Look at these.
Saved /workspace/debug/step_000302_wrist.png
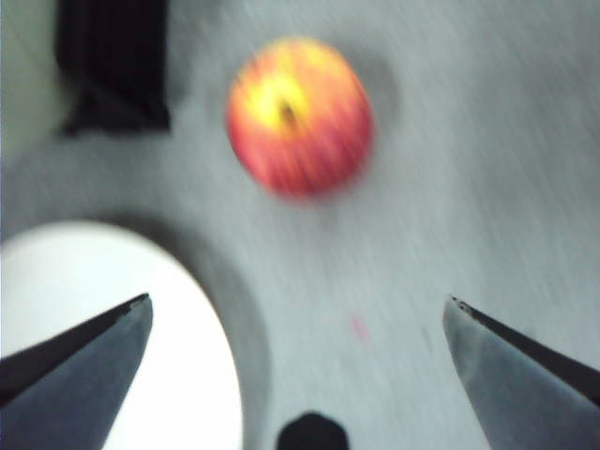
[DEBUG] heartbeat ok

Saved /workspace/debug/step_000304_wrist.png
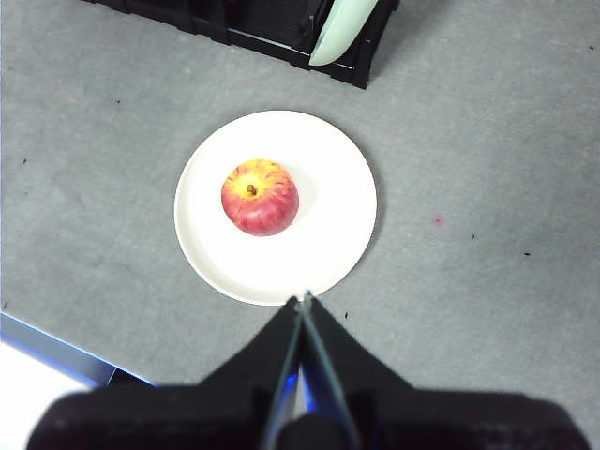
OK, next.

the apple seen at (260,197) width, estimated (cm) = 6.8
